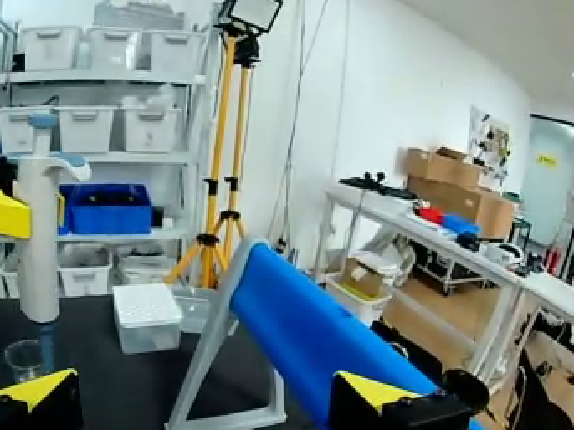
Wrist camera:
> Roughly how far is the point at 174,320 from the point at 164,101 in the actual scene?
It's about 1246mm.
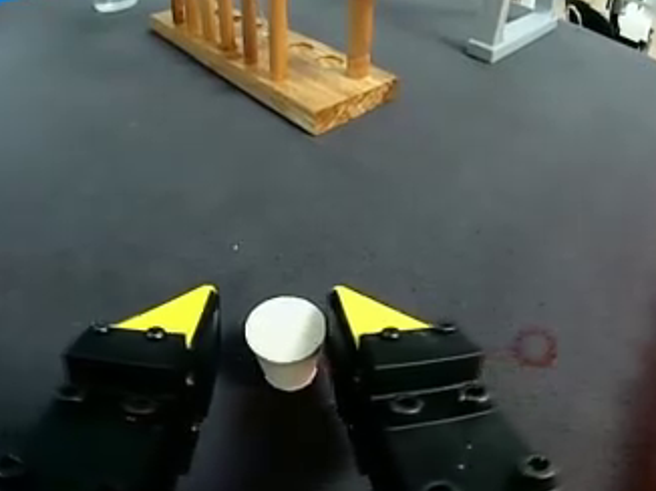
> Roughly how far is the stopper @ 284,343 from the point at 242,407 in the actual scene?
It's about 28mm.
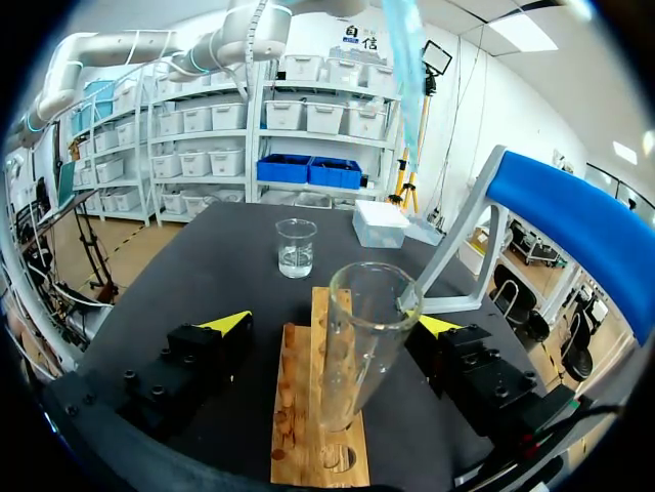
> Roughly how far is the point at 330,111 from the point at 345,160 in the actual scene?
It's about 758mm.
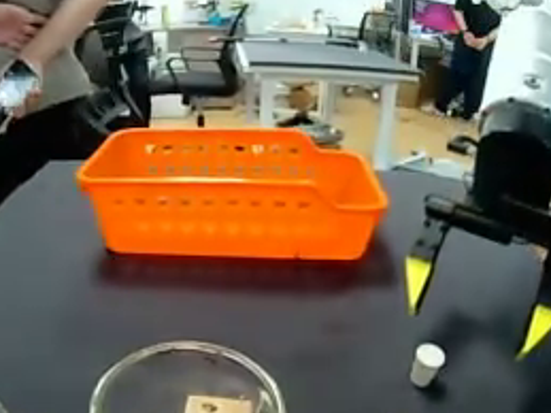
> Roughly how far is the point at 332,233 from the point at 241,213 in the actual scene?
It's about 87mm.
